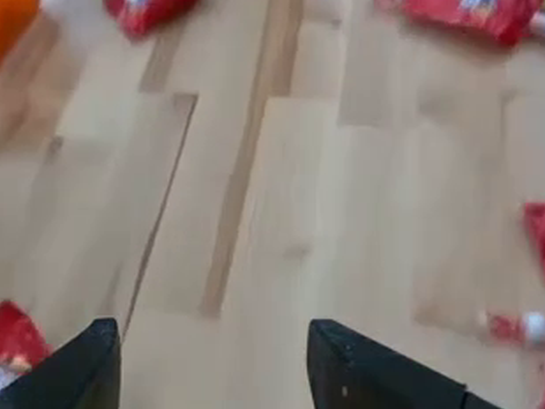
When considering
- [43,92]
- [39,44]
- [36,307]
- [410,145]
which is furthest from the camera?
[39,44]

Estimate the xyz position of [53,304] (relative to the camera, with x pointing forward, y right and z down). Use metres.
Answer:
(0.280, -0.113, 0.052)

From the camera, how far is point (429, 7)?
393 mm

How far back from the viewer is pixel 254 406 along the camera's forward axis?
0.249m

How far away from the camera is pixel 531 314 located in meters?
0.265

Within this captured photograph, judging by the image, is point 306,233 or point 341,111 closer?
point 306,233

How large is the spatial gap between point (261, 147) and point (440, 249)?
11.2cm

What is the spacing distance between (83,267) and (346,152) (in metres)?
0.159

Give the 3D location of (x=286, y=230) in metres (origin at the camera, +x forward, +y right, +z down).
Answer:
(0.306, 0.006, 0.014)

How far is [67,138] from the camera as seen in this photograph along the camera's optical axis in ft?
1.157

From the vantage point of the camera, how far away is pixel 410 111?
1.161 feet

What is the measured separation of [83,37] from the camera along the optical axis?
1.360ft

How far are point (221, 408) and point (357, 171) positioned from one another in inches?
5.87

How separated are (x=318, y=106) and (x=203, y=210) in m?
0.100

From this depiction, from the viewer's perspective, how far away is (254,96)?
36.7cm

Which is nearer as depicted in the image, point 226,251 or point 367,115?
point 226,251

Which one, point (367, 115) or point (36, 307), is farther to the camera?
point (367, 115)

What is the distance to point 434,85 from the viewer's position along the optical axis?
366mm

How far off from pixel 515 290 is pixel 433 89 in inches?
5.33

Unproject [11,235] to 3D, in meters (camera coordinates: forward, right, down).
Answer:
(0.307, -0.149, 0.017)

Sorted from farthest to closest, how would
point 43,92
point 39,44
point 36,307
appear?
point 39,44, point 43,92, point 36,307

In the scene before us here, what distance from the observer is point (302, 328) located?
272mm

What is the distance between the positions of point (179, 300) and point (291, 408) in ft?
0.248
